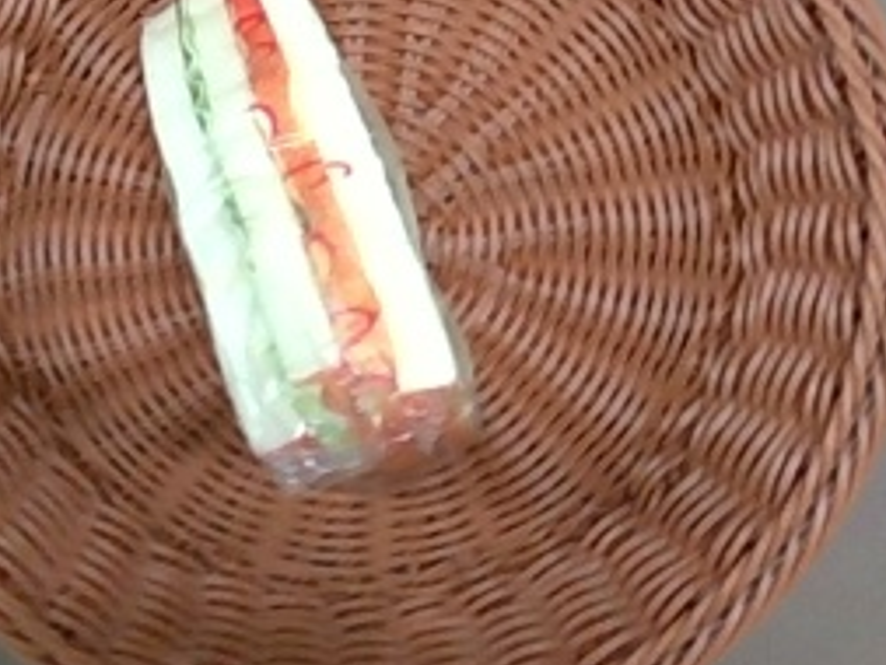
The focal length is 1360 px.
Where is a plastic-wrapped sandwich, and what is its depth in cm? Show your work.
Pixel: (341, 348)
Endpoints: (191, 253), (399, 180)
Apparent size = sqrt((399 - 191)**2 + (253 - 180)**2) = 220 px
Physical size ~ 5.0 cm
Distance = focal length * physical size / apparent size = 1360 * 5.0 / 220 = 30.9 cm
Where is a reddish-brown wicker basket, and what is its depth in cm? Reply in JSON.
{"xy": [611, 33], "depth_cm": 39.1}
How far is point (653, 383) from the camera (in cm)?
40.1
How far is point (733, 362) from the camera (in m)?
0.40
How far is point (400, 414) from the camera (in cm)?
28.7
